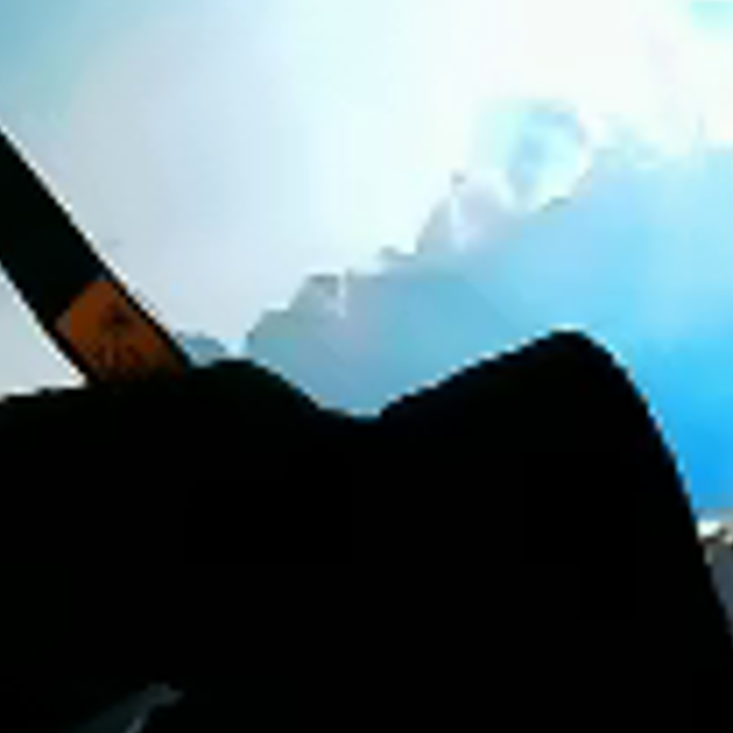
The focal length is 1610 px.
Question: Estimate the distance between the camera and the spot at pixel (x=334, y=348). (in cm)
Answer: roughly 37.7 cm

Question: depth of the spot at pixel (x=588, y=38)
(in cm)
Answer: roughly 35.1 cm

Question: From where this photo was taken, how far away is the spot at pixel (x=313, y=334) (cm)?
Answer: roughly 38.0 cm

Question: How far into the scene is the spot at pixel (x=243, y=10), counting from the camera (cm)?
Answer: roughly 39.0 cm

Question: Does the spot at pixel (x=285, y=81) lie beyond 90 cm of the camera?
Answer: no

